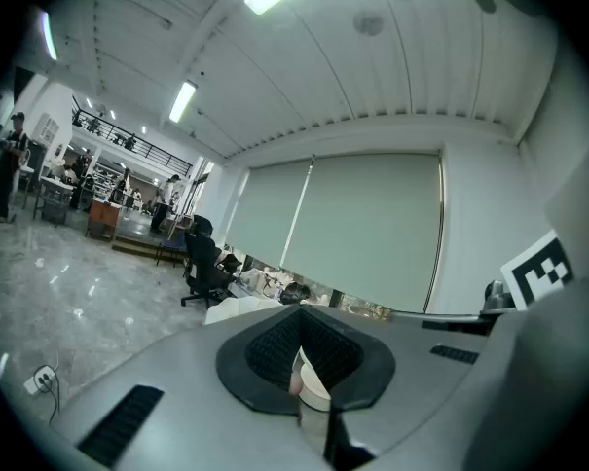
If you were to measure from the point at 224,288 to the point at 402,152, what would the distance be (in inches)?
107.57

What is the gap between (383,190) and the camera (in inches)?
56.97

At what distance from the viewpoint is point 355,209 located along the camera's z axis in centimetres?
158.2

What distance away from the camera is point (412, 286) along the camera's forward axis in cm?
108.4

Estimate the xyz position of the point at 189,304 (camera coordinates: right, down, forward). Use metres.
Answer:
(-1.350, 0.881, 1.556)

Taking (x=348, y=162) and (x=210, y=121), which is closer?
(x=348, y=162)

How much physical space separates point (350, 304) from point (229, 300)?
4.524 ft

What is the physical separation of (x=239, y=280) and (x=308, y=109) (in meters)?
2.577

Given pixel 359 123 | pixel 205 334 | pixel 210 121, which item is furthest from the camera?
pixel 210 121

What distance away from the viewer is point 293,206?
211.4 cm

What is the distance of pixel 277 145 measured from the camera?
2.252 meters

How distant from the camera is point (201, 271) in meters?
1.445

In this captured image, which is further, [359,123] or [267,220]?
[267,220]

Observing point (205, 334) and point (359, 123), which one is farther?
point (359, 123)

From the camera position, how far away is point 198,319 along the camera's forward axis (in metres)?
1.339

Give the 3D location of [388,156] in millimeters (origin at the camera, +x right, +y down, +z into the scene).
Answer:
(1143, -968, 1474)

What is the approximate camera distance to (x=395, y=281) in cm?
117.9

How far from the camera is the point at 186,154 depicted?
17.232 feet

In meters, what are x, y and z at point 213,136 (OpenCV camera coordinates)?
(-1.736, -2.121, 2.579)

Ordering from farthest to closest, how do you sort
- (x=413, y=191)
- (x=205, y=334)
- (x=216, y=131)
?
(x=216, y=131)
(x=413, y=191)
(x=205, y=334)

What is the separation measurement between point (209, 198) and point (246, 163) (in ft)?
4.875

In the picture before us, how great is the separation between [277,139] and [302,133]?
538 millimetres

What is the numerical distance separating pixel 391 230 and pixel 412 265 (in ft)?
1.294
